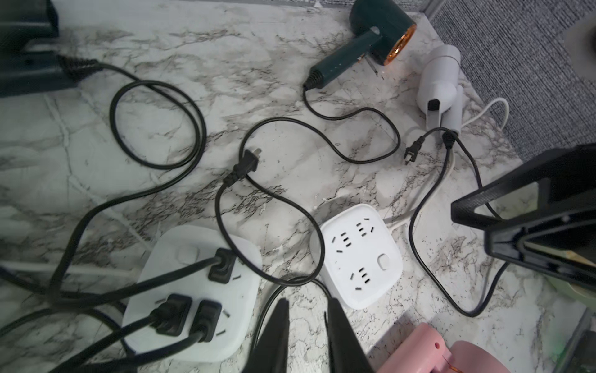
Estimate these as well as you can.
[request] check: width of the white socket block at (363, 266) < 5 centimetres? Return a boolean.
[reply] false
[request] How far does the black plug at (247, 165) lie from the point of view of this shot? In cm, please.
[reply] 23.4 centimetres
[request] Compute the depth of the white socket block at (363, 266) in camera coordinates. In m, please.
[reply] 0.233 metres
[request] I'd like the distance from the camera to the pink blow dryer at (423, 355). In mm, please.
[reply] 222 millimetres
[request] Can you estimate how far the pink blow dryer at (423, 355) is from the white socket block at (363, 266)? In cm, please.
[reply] 10.6 centimetres
